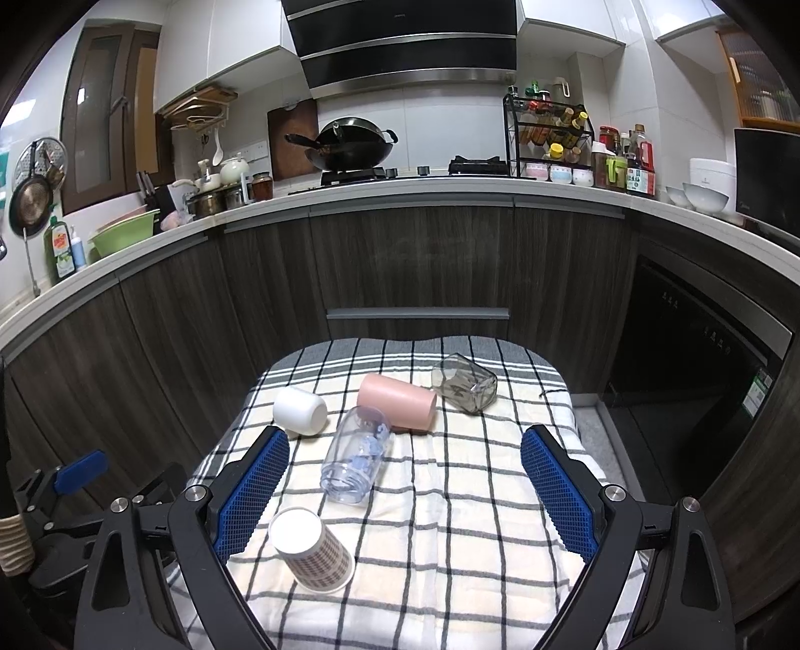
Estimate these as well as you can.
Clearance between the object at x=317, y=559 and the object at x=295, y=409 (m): 0.183 m
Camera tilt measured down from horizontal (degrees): 26°
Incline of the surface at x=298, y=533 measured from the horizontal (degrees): 5°
